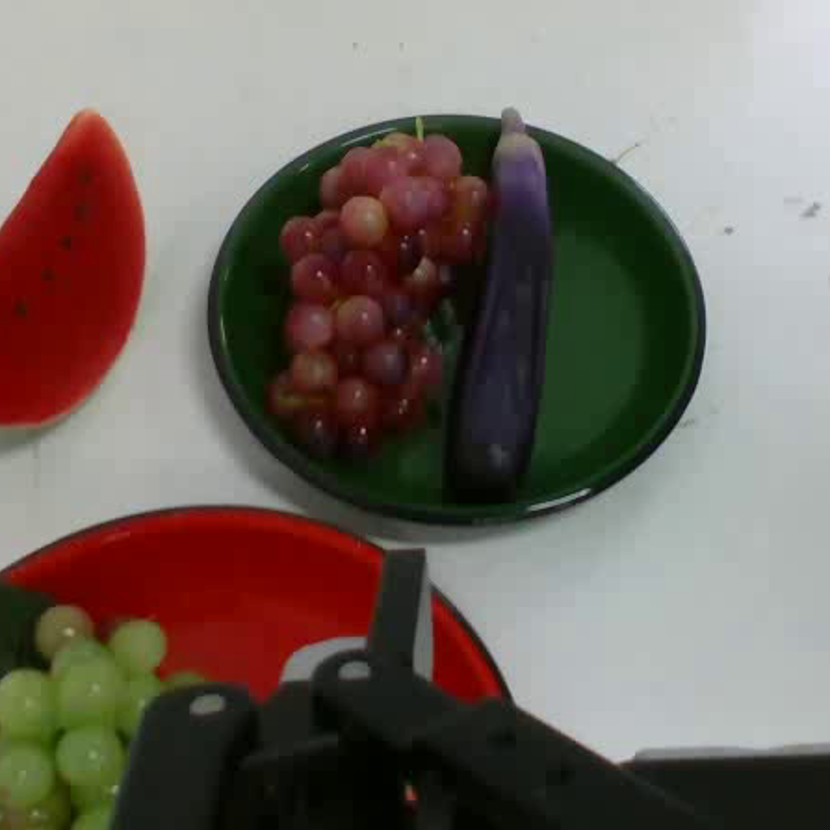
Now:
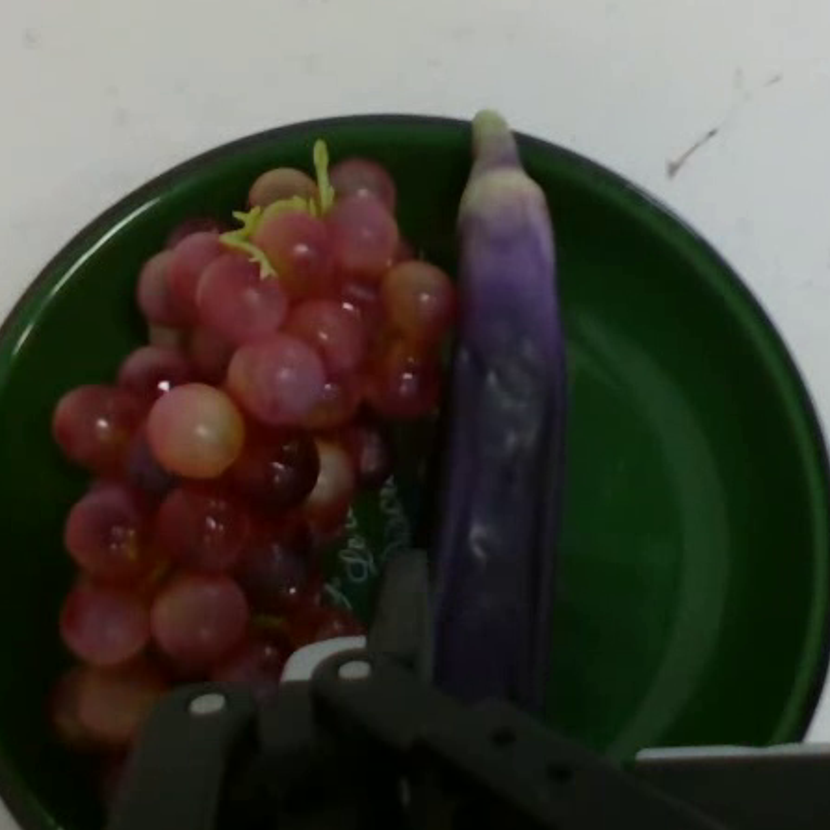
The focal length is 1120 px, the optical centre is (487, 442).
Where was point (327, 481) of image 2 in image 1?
[424, 273]
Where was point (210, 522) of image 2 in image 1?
[368, 268]
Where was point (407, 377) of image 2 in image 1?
[465, 232]
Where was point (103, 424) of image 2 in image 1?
[308, 234]
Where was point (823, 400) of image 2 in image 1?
[703, 277]
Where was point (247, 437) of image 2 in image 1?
[388, 227]
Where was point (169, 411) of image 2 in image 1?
[353, 206]
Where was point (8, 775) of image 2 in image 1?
[251, 409]
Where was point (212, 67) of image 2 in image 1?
[349, 104]
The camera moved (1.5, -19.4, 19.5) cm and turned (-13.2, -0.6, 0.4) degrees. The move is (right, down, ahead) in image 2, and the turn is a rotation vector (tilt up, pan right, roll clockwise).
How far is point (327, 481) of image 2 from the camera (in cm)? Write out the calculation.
In image 1: (424, 273)
Lens distortion: small
Without the rotation = (424, 273) rotated by (13.2, 0.6, -0.4) degrees = (430, -5)
Disparity in y = -5 - 481 = -486 px
Pixels from centre = -5 - 442 = -447 px
Depth = (focal length · move down - pixels from centre · move ahead) / disparity = (1120 · (-19.4) - (-447) · 19.5) / (-486) = (-21728 - (-8716.5)) / (-486) = -13011.5 / (-486) = 26.8 cm
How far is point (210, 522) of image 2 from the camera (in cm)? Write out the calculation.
In image 1: (368, 268)
Lens distortion: small
Without the rotation = (368, 268) rotated by (13.2, 0.6, -0.4) degrees = (370, -10)
Disparity in y = -10 - 522 = -532 px
Pixels from centre = -10 - 442 = -452 px
Depth = (focal length · move down - pixels from centre · move ahead) / disparity = (1120 · (-19.4) - (-452) · 19.5) / (-532) = (-21728 - (-8814)) / (-532) = -12914 / (-532) = 24.3 cm
